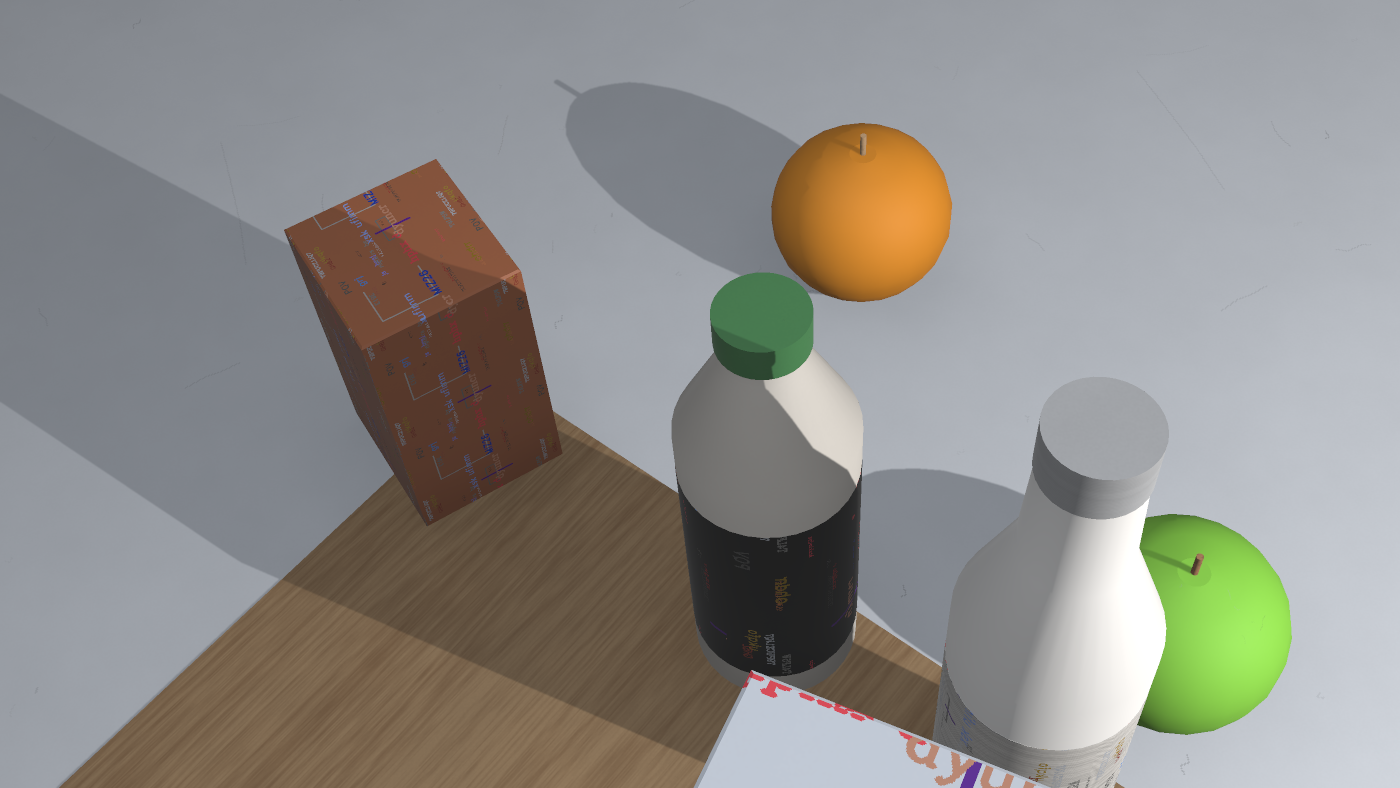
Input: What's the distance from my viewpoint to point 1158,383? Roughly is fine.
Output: It's roughly 67 centimeters from the lens.
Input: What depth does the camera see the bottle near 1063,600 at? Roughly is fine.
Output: It's roughly 41 centimeters from the lens.
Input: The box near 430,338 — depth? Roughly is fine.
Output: Looks like 57 centimeters.
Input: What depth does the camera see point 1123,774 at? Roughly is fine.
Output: Estimated at 57 centimeters.
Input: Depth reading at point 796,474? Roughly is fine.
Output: 49 centimeters, roughly.
